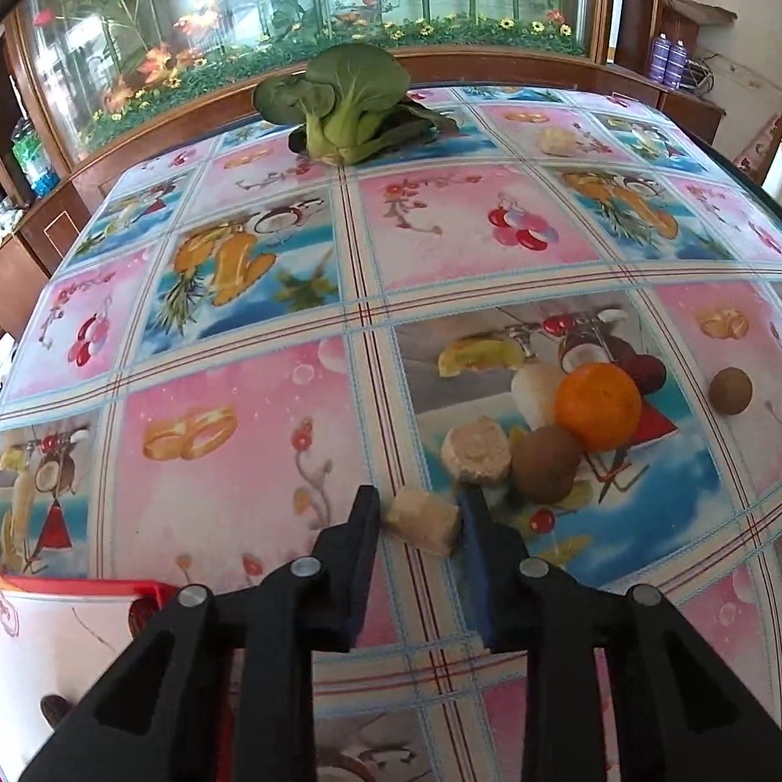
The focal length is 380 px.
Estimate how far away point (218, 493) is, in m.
0.130
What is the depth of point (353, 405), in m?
0.146
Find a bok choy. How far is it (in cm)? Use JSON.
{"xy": [347, 116], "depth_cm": 21.3}
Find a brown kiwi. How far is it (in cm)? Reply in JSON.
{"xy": [545, 463], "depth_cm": 11.3}
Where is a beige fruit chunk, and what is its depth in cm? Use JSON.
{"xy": [424, 521], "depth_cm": 11.7}
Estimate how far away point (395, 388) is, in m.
0.149
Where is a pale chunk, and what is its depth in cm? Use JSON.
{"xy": [556, 141], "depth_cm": 27.0}
